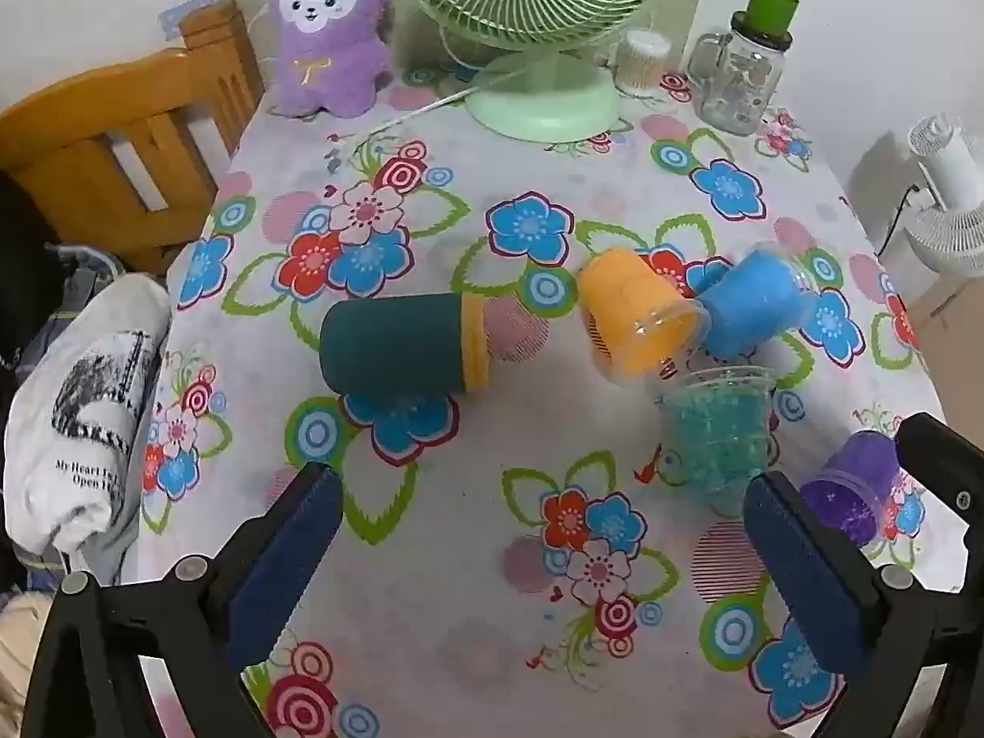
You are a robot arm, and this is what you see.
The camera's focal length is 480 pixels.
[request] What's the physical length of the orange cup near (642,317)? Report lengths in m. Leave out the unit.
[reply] 0.091
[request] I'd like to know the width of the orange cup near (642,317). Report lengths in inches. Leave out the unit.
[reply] 2.4
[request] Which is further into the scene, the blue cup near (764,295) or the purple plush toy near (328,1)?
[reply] purple plush toy
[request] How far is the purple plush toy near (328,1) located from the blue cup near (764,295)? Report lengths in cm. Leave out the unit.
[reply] 49.2
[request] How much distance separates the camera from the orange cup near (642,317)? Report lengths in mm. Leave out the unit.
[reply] 297
